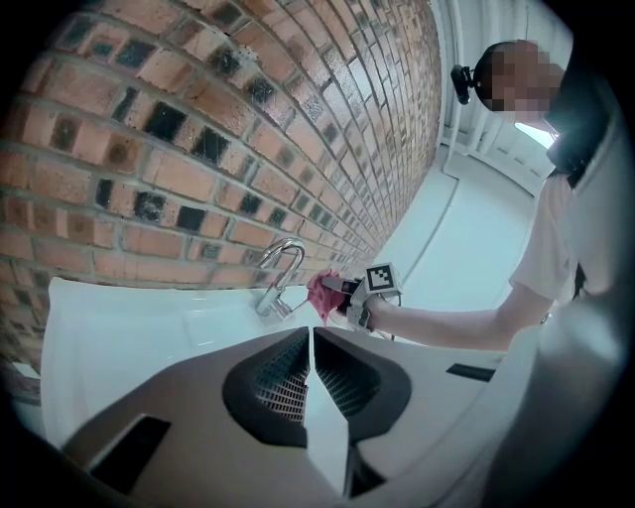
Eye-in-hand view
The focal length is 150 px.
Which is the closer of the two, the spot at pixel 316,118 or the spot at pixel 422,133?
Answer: Of the spot at pixel 316,118 and the spot at pixel 422,133, nearest the camera position is the spot at pixel 316,118.
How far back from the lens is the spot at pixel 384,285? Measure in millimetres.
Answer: The depth of the spot at pixel 384,285 is 290 mm.
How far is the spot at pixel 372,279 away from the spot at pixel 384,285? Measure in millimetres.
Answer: Going straight from the spot at pixel 372,279 to the spot at pixel 384,285 covers 28 mm.
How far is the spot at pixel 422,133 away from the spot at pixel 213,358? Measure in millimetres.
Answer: Straight-line distance, the spot at pixel 422,133 to the spot at pixel 213,358: 1249 mm.
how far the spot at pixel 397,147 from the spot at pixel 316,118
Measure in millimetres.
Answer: A string stretched from the spot at pixel 397,147 to the spot at pixel 316,118 would measure 526 mm.
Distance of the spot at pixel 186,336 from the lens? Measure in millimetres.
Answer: The spot at pixel 186,336 has a depth from the camera of 227 mm.
